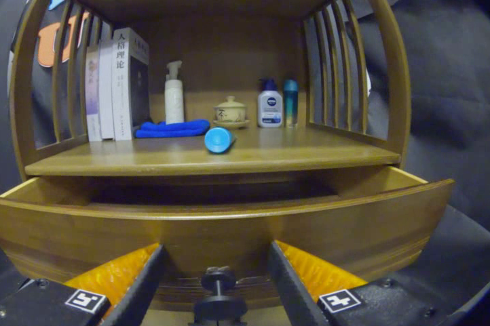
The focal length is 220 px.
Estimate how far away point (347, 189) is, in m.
0.333
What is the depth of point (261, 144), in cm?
32.0
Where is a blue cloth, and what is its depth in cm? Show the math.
Position in the image: (187, 129)
Opposite edges: (136, 130), (209, 127)
Size in the image = √((209 - 136)² + (130 - 127)²) = 73 px
Physical size ≈ 14.7 cm
Depth = focal length · physical size / size in the image = 220 · 14.7 / 73 = 44.3 cm
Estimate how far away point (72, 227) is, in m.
0.127
